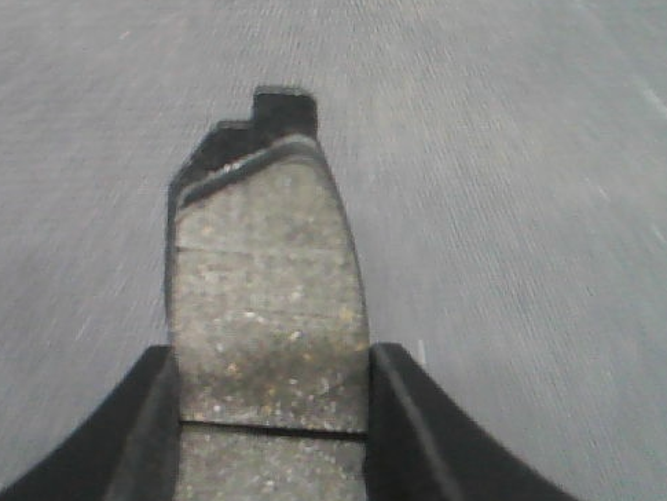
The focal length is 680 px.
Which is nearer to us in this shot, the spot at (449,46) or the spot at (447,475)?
Closer: the spot at (447,475)
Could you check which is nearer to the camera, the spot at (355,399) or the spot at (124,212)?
It looks like the spot at (355,399) is nearer.
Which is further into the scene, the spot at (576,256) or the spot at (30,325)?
The spot at (576,256) is the farther one.
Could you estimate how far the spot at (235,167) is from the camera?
Looks like 11.8 cm.
